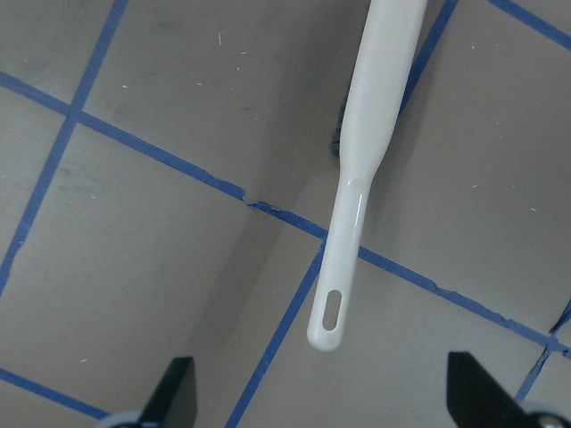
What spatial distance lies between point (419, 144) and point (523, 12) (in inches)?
5.33

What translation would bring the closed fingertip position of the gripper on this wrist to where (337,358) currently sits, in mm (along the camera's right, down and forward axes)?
(35, 74, 220)

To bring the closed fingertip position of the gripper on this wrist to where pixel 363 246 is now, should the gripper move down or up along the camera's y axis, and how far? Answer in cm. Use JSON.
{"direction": "up", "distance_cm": 3.0}

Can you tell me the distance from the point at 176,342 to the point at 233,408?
0.271ft

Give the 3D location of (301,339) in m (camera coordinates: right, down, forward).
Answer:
(0.013, 0.112, 0.376)

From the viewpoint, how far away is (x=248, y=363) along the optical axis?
1.236ft

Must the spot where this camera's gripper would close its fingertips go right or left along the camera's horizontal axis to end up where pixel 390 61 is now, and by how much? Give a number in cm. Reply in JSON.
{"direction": "right", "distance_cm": 6.0}

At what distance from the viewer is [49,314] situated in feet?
1.181

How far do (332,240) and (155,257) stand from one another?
16.0cm

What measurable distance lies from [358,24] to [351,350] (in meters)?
0.283

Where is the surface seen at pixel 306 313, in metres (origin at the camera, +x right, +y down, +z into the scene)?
(0.018, 0.088, 0.372)

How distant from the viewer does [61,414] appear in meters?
0.375

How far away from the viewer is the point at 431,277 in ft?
1.223

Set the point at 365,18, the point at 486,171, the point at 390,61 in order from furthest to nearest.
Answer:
the point at 486,171
the point at 365,18
the point at 390,61

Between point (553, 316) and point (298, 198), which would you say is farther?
point (553, 316)

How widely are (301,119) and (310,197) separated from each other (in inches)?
2.62

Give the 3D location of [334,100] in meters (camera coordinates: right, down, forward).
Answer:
(0.039, -0.096, 0.345)

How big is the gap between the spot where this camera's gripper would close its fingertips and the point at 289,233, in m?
0.204

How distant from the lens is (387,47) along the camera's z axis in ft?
0.944

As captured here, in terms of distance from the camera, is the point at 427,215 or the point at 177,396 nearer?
the point at 177,396

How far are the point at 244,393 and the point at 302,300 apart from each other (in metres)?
0.104

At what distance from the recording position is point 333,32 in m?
0.337

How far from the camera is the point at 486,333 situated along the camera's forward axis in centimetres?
38.4

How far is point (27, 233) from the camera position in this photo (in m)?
0.349

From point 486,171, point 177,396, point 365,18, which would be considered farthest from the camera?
point 486,171

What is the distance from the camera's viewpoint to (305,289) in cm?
36.9
